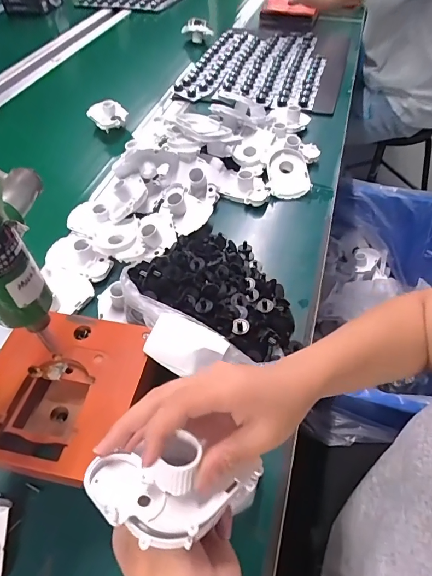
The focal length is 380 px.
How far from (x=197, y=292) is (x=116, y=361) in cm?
11.8

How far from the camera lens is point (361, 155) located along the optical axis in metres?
1.31

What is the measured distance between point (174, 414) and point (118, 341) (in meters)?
0.18

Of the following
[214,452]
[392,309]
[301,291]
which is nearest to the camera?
[214,452]

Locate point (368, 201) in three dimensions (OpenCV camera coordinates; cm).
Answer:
(34.1, -19.4, 84.8)

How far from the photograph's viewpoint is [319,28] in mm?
971

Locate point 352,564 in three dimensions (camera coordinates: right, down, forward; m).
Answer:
(0.117, 0.237, 0.325)

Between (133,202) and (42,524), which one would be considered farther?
(133,202)

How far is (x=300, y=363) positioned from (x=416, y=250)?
0.69 meters

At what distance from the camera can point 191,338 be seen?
368 millimetres

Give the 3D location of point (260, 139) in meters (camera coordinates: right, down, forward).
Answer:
(0.078, -0.262, 0.671)

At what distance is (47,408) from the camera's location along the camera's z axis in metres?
0.37

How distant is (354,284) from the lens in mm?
748

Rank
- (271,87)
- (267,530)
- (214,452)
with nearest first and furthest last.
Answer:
(214,452), (267,530), (271,87)

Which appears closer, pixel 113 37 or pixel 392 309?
pixel 392 309

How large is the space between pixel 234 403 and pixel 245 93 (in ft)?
2.59

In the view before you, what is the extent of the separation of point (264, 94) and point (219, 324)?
627 mm

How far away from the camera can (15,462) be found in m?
0.32

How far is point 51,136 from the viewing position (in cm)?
149.2

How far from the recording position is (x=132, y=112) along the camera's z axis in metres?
1.46

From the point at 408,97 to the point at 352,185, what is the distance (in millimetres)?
421

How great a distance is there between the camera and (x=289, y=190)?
62.3 cm

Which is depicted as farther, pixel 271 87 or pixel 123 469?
pixel 271 87
